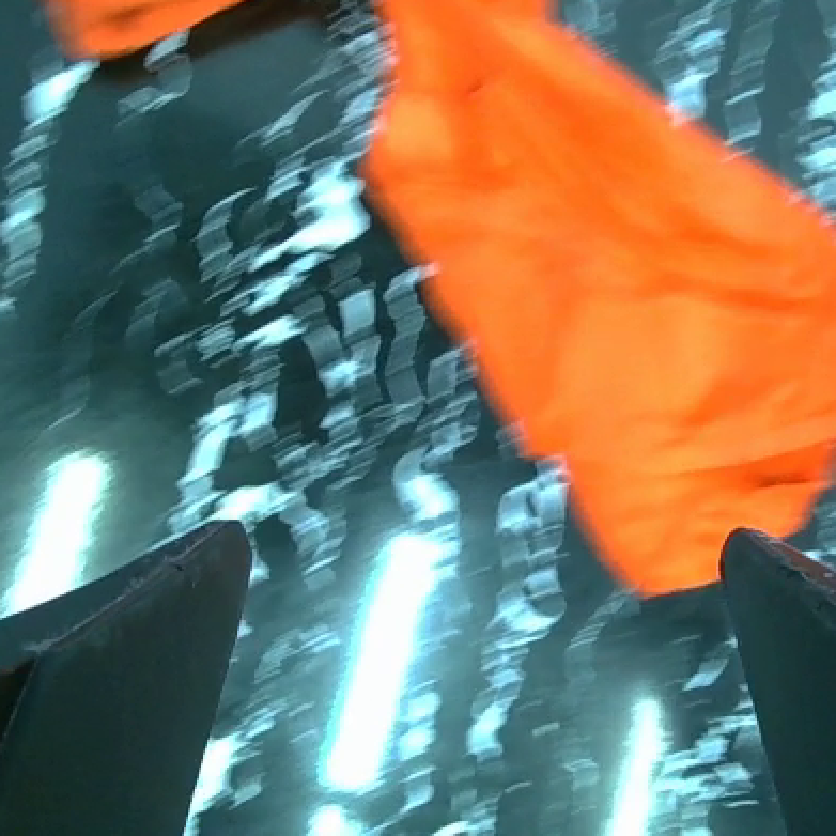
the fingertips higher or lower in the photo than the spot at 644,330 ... lower
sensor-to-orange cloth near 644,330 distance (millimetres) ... 414
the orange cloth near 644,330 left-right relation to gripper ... right
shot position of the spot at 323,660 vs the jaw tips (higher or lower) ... lower
